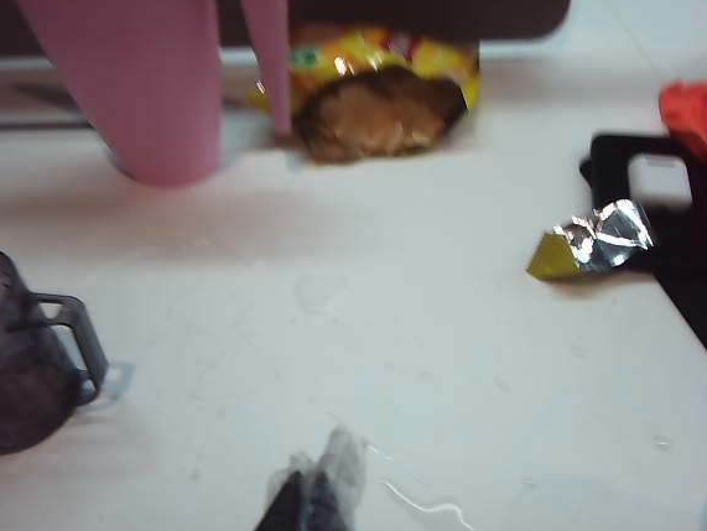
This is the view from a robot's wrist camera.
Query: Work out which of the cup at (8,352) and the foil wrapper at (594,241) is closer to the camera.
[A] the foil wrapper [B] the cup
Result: [B]
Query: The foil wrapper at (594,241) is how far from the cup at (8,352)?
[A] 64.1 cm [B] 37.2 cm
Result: [B]
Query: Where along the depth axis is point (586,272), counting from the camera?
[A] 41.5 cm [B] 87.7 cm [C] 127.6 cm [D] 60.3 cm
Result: [A]
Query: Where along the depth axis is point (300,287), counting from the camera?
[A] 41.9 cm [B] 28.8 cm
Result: [A]
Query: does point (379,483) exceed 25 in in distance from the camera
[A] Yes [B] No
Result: [B]
